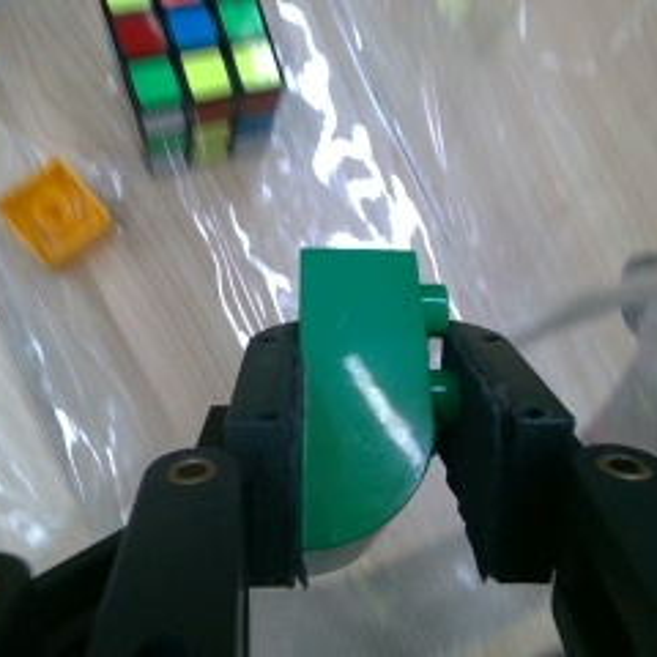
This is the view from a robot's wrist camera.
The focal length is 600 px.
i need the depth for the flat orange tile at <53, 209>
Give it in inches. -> About 9.2 inches.
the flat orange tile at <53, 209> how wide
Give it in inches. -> Something like 1.2 inches.
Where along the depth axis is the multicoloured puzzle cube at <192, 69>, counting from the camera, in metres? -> Somewhere near 0.210 metres.
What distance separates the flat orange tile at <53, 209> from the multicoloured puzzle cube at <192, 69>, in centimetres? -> Around 7.8 centimetres, point to point.
